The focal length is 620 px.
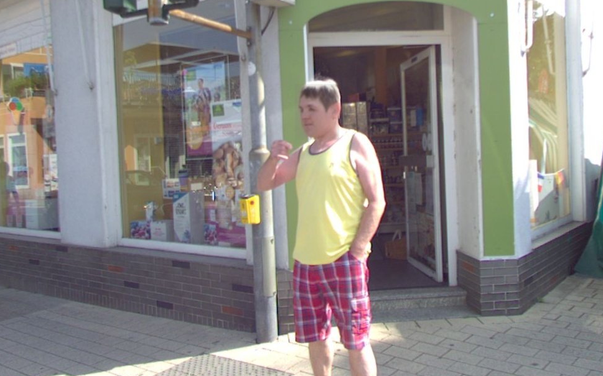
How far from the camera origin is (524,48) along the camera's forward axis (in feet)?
16.1

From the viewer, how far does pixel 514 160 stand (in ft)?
15.7

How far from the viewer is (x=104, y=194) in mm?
6240

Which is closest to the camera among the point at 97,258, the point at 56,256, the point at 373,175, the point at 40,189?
the point at 373,175

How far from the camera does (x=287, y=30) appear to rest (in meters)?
4.56

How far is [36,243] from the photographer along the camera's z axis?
7.39 metres

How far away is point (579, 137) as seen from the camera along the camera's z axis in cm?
674

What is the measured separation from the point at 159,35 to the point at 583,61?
180 inches

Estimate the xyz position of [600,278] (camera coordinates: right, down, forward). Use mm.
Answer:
(2884, 846, 6034)

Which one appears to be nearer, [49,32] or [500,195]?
[500,195]

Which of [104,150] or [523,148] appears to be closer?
[523,148]

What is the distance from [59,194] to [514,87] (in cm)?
476

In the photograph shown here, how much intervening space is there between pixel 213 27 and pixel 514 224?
2.66m

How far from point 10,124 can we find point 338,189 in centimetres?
657

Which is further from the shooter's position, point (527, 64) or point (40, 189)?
point (40, 189)

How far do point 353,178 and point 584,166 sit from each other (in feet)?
15.6

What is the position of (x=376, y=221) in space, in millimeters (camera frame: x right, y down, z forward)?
(357, 152, 2955)

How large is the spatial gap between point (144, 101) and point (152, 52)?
53cm

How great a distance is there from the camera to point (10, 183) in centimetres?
819

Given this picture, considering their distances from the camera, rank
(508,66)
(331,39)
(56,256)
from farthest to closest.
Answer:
(56,256)
(331,39)
(508,66)

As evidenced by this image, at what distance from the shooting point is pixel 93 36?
6.14 metres

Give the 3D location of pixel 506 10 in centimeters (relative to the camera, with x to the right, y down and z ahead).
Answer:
(156, -132, 470)

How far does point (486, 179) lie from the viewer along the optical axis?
4.78m
